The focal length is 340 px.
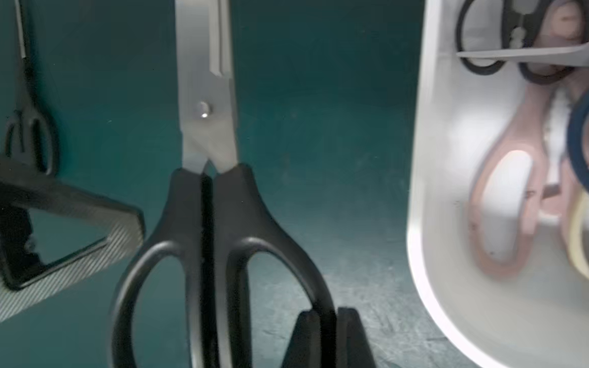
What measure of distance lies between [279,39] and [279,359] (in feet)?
0.68

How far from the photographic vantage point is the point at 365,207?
0.22 m

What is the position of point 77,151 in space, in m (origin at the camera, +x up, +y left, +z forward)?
(0.029, 0.194, 0.315)

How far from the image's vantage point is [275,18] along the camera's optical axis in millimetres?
229

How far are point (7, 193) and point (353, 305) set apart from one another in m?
0.19

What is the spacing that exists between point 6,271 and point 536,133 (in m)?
0.26

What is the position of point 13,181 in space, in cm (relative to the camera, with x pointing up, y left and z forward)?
(0.2, 11.7, 15.0)

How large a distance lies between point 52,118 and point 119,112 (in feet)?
0.28

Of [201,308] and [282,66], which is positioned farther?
[282,66]

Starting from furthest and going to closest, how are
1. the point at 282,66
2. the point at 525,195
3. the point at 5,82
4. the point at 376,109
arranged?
the point at 5,82 → the point at 282,66 → the point at 376,109 → the point at 525,195

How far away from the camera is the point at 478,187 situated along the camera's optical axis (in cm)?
18.9

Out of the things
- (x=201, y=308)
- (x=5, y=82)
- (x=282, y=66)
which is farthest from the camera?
(x=5, y=82)

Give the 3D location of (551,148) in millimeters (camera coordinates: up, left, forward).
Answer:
(17, -134, 170)

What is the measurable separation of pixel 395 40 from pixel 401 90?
1.14 inches

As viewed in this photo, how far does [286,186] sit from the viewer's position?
238 millimetres

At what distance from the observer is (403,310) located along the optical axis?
21.6 cm

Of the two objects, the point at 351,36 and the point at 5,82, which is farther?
the point at 5,82

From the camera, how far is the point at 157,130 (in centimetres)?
27.8

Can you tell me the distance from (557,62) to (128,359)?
19.9 cm

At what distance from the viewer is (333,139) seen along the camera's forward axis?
22.2 cm

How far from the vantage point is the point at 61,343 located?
344 mm

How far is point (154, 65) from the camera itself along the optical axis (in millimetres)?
273
